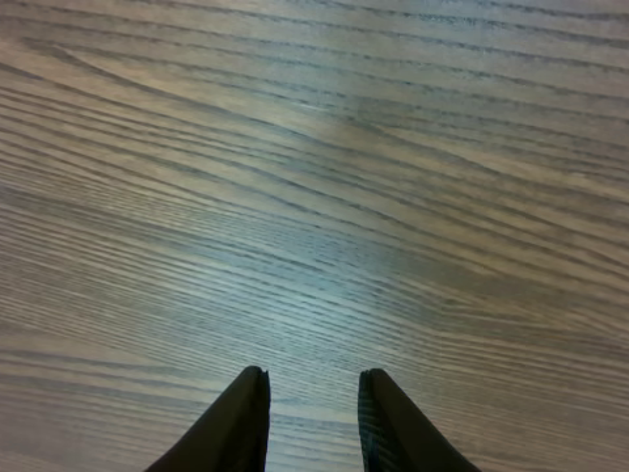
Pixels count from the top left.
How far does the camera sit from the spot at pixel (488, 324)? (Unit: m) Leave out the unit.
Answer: 0.212
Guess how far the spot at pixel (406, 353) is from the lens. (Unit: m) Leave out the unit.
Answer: 0.226
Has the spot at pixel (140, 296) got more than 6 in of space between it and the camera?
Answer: yes
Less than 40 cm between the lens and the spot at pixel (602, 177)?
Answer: yes
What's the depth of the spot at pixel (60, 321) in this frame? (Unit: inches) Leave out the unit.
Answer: 9.7
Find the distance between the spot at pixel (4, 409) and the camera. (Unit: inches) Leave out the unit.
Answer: 11.2
